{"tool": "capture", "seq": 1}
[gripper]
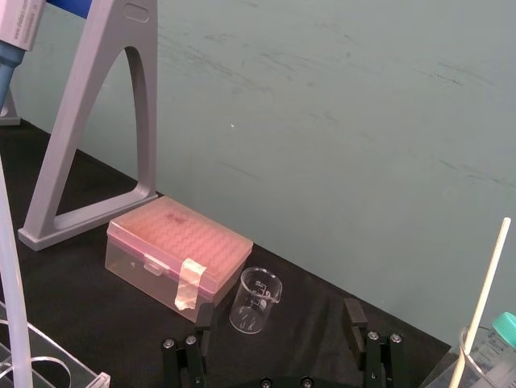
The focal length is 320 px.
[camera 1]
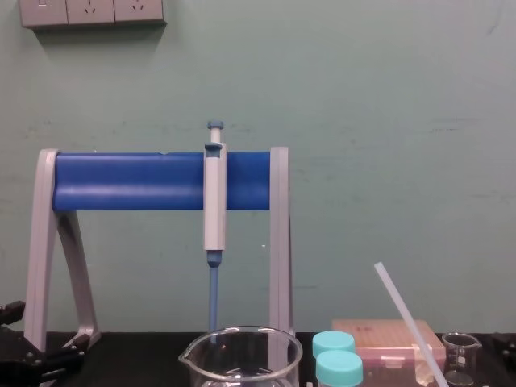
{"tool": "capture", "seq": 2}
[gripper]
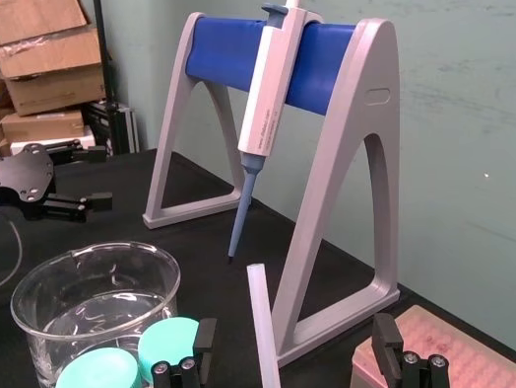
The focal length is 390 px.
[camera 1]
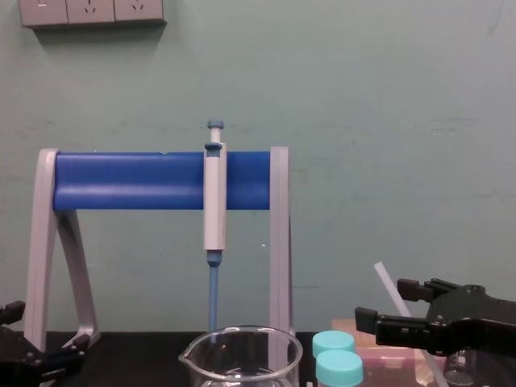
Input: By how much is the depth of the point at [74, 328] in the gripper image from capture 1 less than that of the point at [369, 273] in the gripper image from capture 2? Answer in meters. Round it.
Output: 0.21 m.
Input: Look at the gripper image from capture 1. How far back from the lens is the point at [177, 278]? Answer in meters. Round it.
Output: 0.27 m.
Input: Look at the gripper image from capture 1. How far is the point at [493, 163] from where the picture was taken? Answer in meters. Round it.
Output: 0.53 m.
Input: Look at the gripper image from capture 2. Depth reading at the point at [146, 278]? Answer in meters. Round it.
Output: 0.28 m.
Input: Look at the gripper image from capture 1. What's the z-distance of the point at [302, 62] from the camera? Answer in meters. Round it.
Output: 0.60 m.
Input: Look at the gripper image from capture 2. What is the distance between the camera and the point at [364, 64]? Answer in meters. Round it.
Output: 0.26 m.
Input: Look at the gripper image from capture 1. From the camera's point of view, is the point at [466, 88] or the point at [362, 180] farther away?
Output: The point at [362, 180].
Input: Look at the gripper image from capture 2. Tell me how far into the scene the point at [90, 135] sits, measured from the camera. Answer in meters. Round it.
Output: 1.74 m.
